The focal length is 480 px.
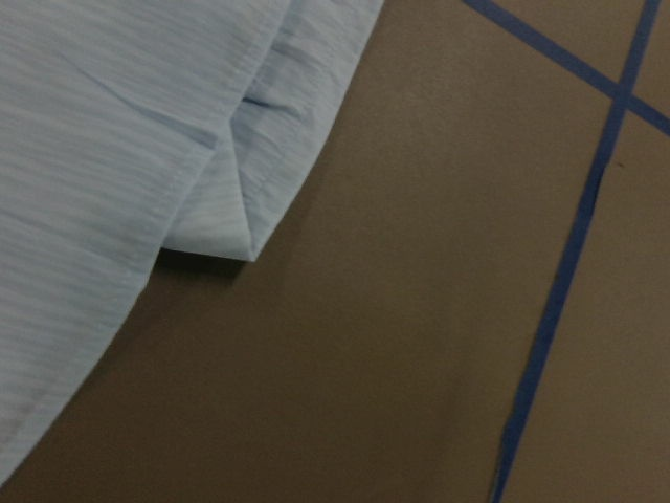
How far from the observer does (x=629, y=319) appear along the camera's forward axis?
24.5cm

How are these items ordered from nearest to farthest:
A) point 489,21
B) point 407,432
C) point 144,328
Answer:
1. point 144,328
2. point 407,432
3. point 489,21

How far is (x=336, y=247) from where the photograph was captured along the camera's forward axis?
20.5 centimetres

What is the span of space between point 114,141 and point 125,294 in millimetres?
58

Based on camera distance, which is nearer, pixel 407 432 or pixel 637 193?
pixel 407 432

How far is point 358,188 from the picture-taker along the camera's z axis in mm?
211

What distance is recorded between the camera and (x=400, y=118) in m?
0.22

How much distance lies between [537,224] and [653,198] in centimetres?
7.9

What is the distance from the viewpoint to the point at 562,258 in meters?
0.24

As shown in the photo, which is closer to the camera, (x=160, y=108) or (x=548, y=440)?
(x=160, y=108)

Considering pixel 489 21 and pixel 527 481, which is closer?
pixel 527 481

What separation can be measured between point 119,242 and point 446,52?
0.17 m

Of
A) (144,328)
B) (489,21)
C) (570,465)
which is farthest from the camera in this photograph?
(489,21)

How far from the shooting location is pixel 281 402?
18.9cm

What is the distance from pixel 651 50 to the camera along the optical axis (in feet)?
0.91

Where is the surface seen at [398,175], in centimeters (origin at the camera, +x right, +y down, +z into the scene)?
(2.8, -3.4, 21.8)

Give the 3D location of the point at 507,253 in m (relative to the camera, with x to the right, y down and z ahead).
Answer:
(0.081, 0.001, 0.229)

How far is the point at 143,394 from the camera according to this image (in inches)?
6.91

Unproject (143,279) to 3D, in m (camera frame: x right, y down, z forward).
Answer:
(-0.071, 0.011, 0.180)

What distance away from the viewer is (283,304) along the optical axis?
0.20 m

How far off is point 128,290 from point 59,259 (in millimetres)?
26

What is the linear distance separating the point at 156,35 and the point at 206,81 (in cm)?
2.6

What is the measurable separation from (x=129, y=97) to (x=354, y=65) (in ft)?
0.31
